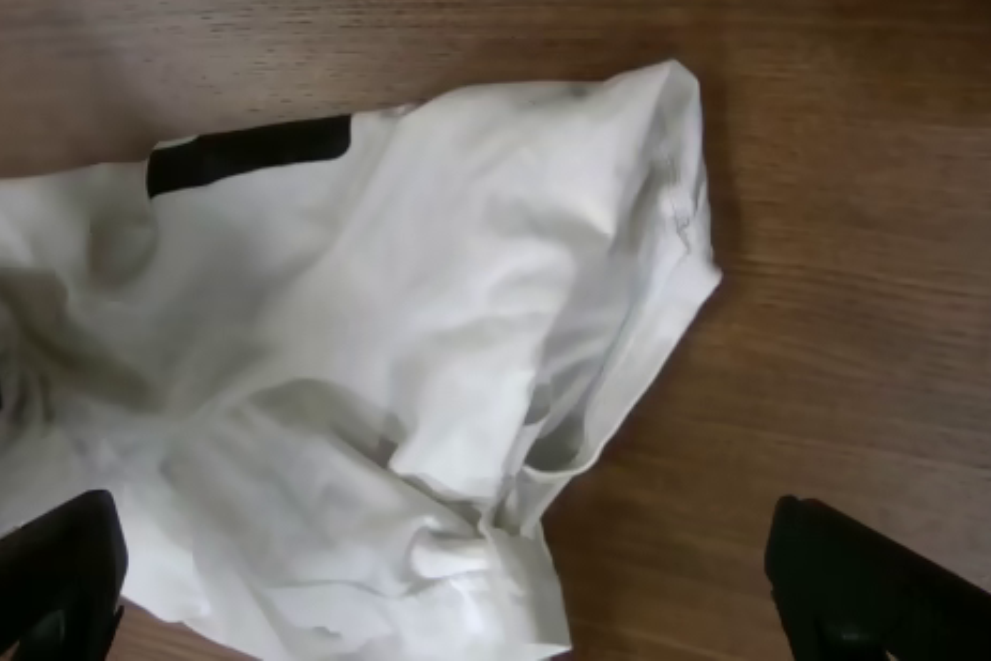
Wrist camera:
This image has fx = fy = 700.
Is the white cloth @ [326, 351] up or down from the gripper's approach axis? down
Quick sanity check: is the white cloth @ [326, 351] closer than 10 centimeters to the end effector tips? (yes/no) no
